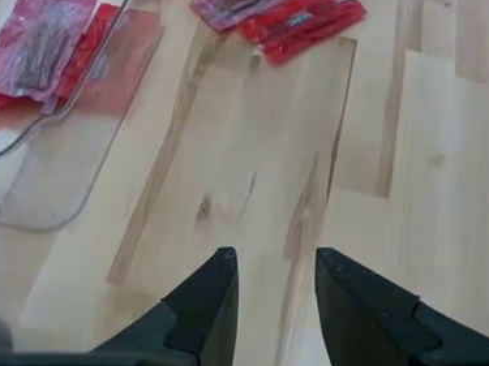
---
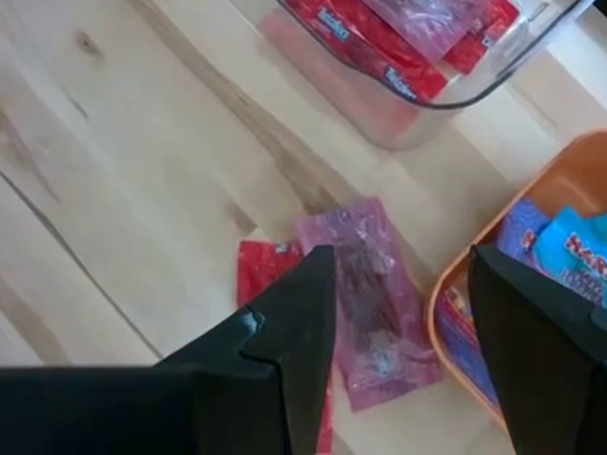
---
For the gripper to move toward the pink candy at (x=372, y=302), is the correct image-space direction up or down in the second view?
Down.
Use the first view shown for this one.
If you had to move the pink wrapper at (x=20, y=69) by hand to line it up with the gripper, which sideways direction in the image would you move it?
Right.
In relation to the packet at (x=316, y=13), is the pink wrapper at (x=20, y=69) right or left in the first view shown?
Left.
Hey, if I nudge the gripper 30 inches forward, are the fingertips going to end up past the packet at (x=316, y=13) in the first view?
Yes.
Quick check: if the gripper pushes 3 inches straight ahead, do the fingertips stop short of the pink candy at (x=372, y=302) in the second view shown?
Yes.
